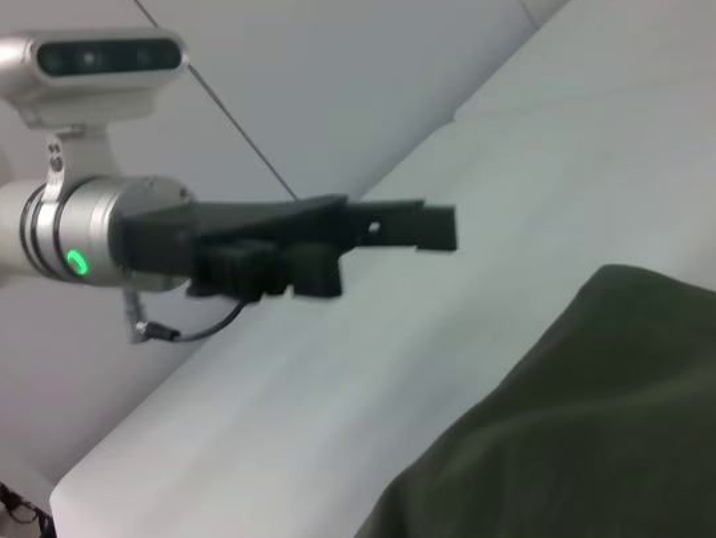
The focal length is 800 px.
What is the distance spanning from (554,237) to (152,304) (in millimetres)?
496

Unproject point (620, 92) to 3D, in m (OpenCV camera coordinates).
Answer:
(0.228, -0.153, 0.698)

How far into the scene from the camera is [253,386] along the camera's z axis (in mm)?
708

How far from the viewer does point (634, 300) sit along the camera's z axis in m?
0.349

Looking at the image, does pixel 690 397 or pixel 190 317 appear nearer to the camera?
pixel 690 397

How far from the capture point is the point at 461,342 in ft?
1.749

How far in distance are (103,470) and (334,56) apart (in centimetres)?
51.3

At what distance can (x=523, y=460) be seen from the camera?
0.314 meters

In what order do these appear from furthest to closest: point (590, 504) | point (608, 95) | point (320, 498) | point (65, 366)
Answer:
point (65, 366)
point (608, 95)
point (320, 498)
point (590, 504)

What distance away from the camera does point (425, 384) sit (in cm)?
52.0

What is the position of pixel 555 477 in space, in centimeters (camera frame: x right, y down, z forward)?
(7.3, 7.6, 29.6)

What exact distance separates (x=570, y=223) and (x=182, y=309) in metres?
0.495

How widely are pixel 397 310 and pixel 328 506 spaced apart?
195mm

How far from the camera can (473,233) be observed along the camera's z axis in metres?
0.661

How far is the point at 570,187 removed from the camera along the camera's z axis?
0.615 metres

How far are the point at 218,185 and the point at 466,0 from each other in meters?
0.385

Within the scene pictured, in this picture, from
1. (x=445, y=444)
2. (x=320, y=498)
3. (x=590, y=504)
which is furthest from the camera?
(x=320, y=498)

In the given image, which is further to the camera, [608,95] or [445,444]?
[608,95]

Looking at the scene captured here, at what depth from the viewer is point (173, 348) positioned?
0.903 meters

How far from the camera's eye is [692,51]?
26.31 inches

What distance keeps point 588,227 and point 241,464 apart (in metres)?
0.303

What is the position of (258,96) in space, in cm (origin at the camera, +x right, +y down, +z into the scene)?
(-11.1, -19.4, 91.0)

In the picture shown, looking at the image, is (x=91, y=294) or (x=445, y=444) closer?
(x=445, y=444)
